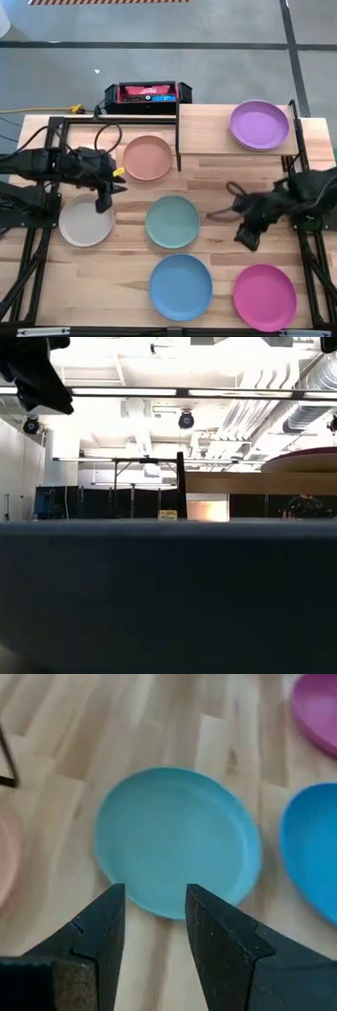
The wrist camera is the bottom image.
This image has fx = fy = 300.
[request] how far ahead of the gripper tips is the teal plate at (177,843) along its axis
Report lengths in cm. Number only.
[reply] 23.3
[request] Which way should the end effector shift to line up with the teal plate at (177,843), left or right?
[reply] right
